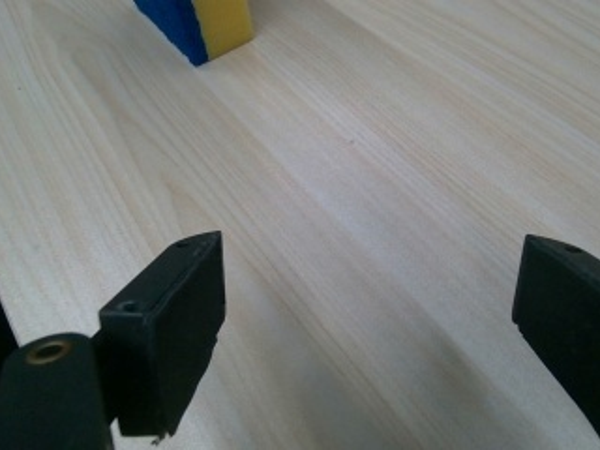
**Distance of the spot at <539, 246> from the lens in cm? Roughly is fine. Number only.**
8

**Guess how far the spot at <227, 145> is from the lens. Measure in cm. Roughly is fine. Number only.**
17

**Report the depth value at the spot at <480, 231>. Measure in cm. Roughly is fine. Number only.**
14

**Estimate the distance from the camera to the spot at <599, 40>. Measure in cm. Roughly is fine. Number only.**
18

